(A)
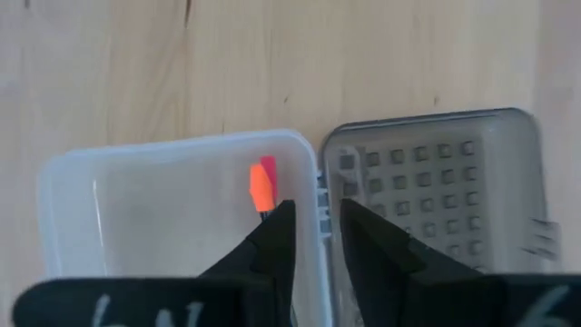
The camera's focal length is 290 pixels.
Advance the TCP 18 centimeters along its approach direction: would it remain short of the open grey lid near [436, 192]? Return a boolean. False
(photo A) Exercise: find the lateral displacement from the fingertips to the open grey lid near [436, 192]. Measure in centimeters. Right by 8.4 centimeters
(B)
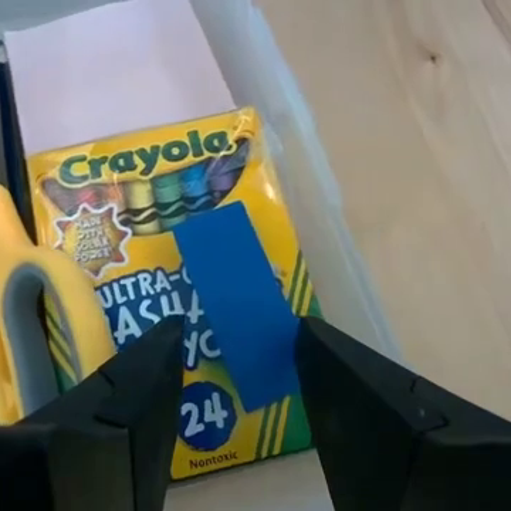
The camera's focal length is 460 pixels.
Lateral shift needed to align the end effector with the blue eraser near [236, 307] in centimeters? Left by 0.2 centimeters
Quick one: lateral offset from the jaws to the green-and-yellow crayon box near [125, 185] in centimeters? Left by 2.9 centimeters
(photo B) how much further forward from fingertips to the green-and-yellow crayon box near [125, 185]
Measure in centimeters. 1.9 centimeters
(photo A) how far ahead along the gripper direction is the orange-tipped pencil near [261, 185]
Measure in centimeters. 5.6 centimeters
